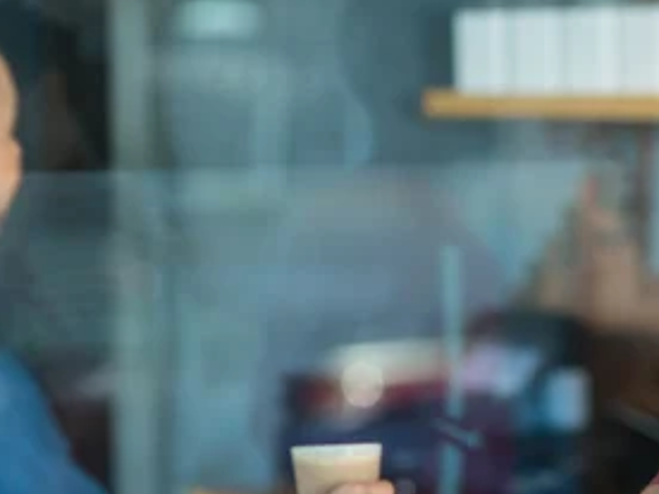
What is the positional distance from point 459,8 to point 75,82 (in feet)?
2.34

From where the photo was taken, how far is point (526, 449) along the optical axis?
3.22 metres

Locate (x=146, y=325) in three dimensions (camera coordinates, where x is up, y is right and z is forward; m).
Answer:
(-0.16, -0.37, 4.14)

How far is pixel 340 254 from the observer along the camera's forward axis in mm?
4280

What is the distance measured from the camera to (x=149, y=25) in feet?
13.9

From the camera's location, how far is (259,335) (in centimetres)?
430

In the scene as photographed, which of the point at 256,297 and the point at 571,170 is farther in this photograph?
the point at 256,297

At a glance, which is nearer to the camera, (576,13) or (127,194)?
(576,13)

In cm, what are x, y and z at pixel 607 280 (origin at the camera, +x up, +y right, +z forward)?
(-6, 48, 350)

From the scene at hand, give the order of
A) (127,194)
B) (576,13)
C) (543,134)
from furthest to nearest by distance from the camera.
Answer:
(127,194)
(543,134)
(576,13)

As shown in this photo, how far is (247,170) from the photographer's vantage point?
445cm

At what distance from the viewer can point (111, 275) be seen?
4.02m

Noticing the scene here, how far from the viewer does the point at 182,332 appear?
4172 mm

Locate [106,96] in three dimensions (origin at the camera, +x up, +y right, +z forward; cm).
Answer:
(31, -47, 428)

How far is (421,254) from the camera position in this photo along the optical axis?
4216mm

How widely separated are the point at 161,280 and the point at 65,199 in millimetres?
1204

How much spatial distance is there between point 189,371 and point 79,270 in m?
0.70

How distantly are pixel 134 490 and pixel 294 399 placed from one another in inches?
45.2

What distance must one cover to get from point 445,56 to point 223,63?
1663 millimetres

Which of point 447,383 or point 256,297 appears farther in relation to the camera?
point 256,297

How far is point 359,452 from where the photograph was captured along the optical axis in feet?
4.74

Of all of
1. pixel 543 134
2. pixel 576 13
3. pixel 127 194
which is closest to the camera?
pixel 576 13

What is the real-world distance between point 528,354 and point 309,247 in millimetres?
916
